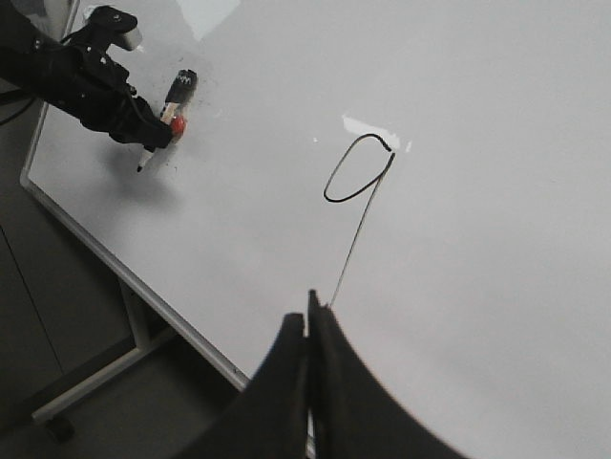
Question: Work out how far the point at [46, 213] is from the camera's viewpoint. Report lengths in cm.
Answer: roughly 93.7cm

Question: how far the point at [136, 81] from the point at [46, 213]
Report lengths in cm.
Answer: roughly 43.7cm

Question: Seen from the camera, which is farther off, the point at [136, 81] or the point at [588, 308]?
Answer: the point at [136, 81]

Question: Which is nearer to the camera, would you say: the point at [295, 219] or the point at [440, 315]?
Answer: the point at [440, 315]

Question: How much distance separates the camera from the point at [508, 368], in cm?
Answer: roughly 35.8cm

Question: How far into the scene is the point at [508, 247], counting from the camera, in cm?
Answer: roughly 36.4cm

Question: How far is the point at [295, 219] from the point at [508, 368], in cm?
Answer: roughly 23.6cm

